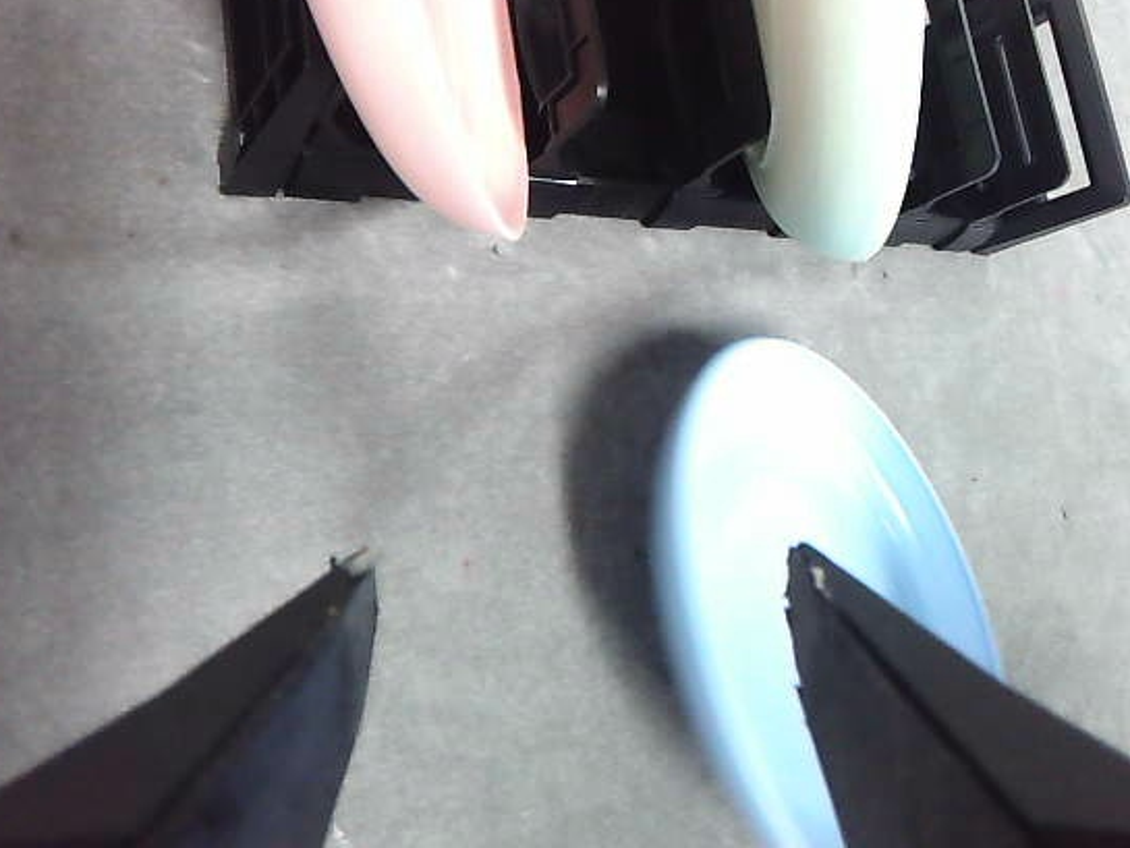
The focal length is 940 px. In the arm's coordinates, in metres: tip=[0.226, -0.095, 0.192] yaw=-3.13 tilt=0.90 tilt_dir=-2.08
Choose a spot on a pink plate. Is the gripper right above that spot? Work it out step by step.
Pink plate: at (413, 21)
Where the gripper would land: (256, 668)
Error right in the image ≈ -0.020 m (measured in the arm's xy plane; from this camera angle, the point appears right of the landing spot)
Error up in the image ≈ 0.105 m
Image right, in the arm's axes = (cos(yaw), sin(yaw)) = (cos(-3.13), sin(-3.13)) = (-1.000, -0.012)
Image up, in the arm's axes = (-sin(yaw), cos(yaw)) = (0.012, -1.000)
Move = error right * image right + error up * image up = -0.020 * (-1.000, -0.012) + 0.105 * (0.012, -1.000) = (0.021, -0.105) m
Target = tip + move = (0.226, -0.095) + (0.021, -0.105) = (0.247, -0.200) m
Length of the move = sqrt(0.021^2 + (-0.105)^2) = 0.107 m
Lined up (within 0.02 m)? 0.107 >= 0.02, so no
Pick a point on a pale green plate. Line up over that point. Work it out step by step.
Pale green plate: at (828, 40)
Where the gripper would land: (256, 668)
Error right in the image ≈ 0.094 m
Error up in the image ≈ 0.152 m
Image right, in the arm's axes = (cos(yaw), sin(yaw)) = (cos(-3.13), sin(-3.13)) = (-1.000, -0.012)
Image up, in the arm's axes = (-sin(yaw), cos(yaw)) = (0.012, -1.000)
Move = error right * image right + error up * image up = 0.094 * (-1.000, -0.012) + 0.152 * (0.012, -1.000) = (-0.092, -0.153) m
Target = tip + move = (0.226, -0.095) + (-0.092, -0.153) = (0.134, -0.248) m
Length of the move = sqrt((-0.092)^2 + (-0.153)^2) = 0.179 m
Lined up already (within 0.02 m)? 0.179 >= 0.02, so no
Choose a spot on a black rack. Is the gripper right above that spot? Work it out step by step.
Black rack: at (631, 102)
Where the gripper would land: (256, 668)
Error right in the image ≈ 0.106 m
Error up in the image ≈ 0.207 m
Image right, in the arm's axes = (cos(yaw), sin(yaw)) = (cos(-3.13), sin(-3.13)) = (-1.000, -0.012)
Image up, in the arm's axes = (-sin(yaw), cos(yaw)) = (0.012, -1.000)
Move = error right * image right + error up * image up = 0.106 * (-1.000, -0.012) + 0.207 * (0.012, -1.000) = (-0.104, -0.208) m
Target = tip + move = (0.226, -0.095) + (-0.104, -0.208) = (0.122, -0.303) m
Length of the move = sqrt((-0.104)^2 + (-0.208)^2) = 0.233 m
Lined up (within 0.02 m)? 0.233 >= 0.02, so no
